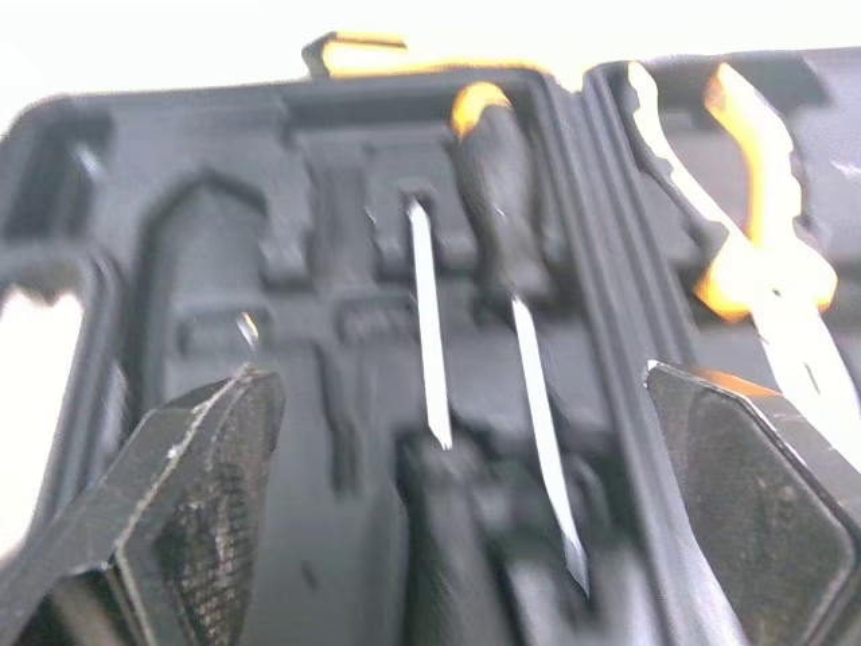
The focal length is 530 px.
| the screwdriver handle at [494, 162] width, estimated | 0.9 inches |
